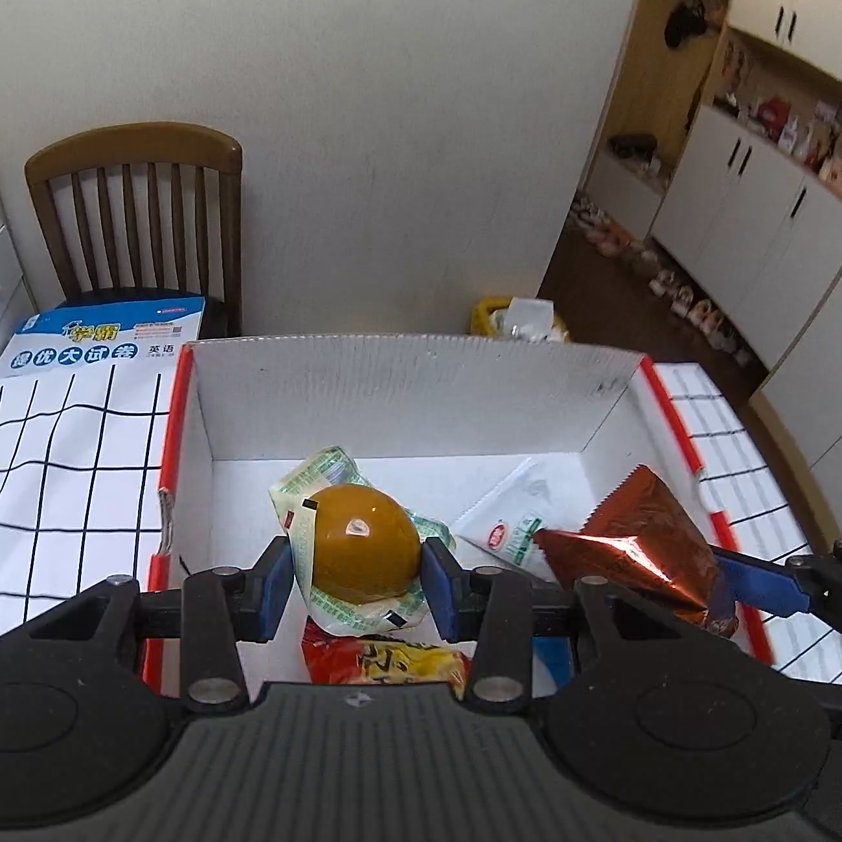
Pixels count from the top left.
Relative to the camera, the small orange-brown snack at (367, 542) sits at a depth of 13.3 centimetres.
The real-world width of the small orange-brown snack at (367, 542) is close to 3.1 centimetres.
